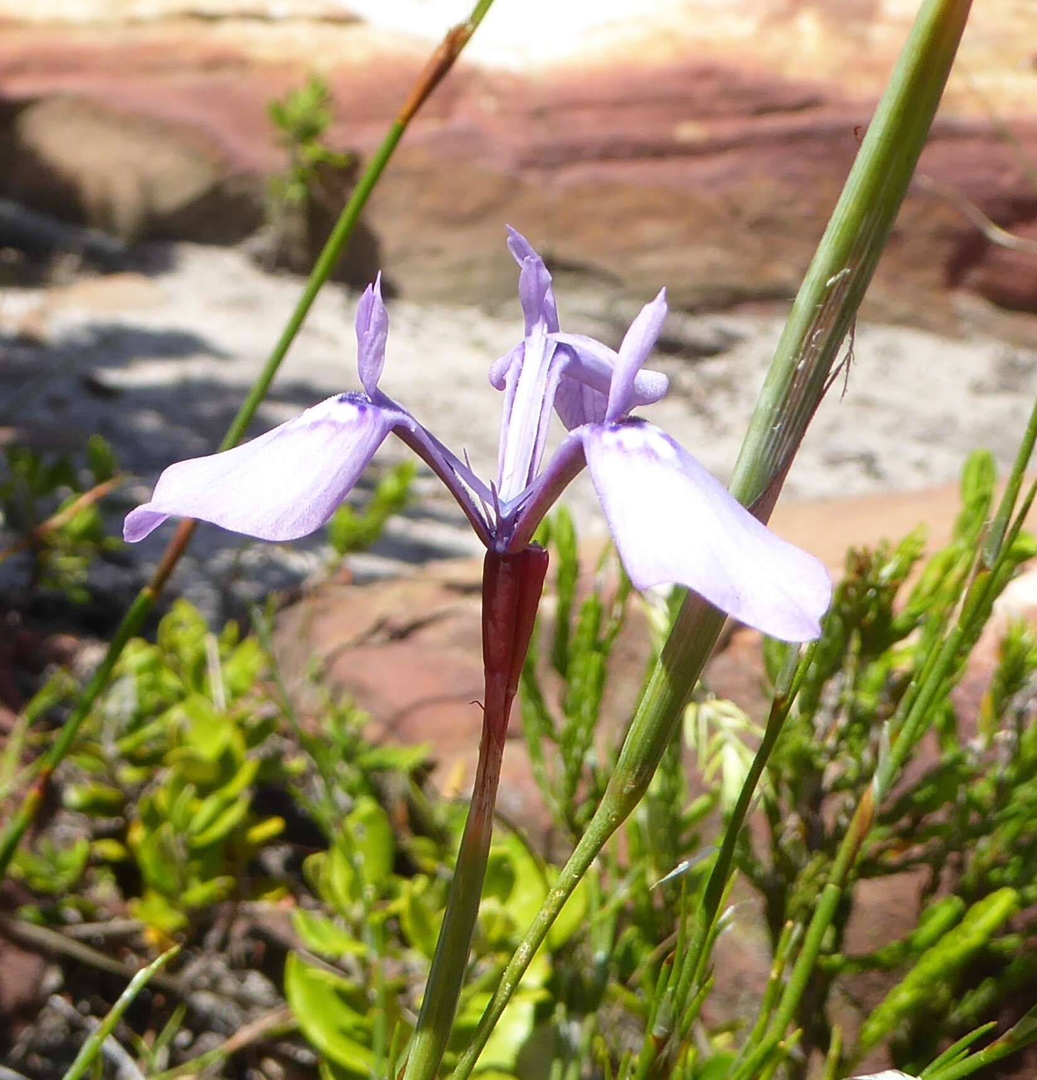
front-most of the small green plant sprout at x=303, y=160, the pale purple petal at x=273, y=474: pale purple petal
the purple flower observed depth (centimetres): 17.6
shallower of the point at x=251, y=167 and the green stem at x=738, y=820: green stem at x=738, y=820
